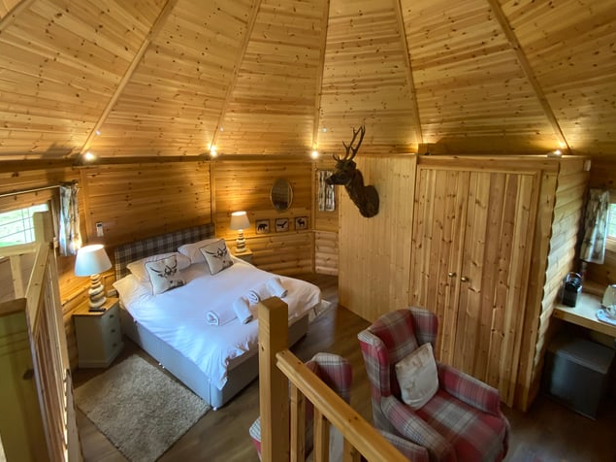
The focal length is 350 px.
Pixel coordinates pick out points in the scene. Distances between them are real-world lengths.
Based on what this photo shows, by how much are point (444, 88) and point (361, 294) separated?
3.01m

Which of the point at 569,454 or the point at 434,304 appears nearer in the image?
the point at 569,454

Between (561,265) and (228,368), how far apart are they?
3.51 meters

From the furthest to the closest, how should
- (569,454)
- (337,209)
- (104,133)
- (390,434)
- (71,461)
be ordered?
(337,209)
(104,133)
(569,454)
(390,434)
(71,461)

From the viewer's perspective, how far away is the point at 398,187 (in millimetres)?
4517

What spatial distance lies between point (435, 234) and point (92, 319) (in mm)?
4108

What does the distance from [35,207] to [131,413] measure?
2.49 meters

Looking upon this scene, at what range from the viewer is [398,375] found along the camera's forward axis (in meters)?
2.81

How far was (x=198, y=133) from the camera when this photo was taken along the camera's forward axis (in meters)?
5.18

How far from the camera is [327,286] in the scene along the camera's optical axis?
6504 millimetres

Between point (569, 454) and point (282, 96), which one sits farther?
point (282, 96)

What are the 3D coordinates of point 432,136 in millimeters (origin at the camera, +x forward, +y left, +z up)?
(5097, -1798, 1377)

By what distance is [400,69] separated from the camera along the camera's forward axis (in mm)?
4309

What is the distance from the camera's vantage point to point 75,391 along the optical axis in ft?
11.8

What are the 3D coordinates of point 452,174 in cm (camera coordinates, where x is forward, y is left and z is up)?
(381, -156, 62)

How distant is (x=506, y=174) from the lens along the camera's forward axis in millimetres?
3349

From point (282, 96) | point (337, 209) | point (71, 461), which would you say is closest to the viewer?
point (71, 461)

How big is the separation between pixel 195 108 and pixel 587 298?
5172 mm

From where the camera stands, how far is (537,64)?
3292mm

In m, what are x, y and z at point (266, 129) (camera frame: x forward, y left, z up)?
(5.62, 0.69, 1.66)

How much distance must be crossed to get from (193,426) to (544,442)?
3261 mm

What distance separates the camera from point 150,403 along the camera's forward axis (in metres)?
3.48

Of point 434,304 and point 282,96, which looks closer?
point 434,304
